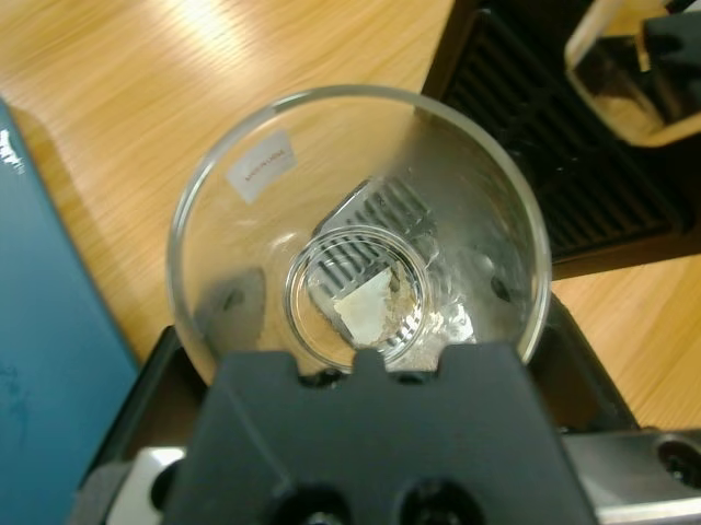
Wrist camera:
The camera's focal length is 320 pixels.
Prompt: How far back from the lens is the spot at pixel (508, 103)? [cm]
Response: 8.9 centimetres

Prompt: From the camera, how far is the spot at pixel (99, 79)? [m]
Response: 0.172 metres

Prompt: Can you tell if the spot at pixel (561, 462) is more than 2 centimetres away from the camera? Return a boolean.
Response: True

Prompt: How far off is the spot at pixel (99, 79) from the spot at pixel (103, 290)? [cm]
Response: 11.6 centimetres

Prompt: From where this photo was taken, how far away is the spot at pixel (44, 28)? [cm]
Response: 17.2 centimetres

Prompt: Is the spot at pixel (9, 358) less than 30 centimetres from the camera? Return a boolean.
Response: True

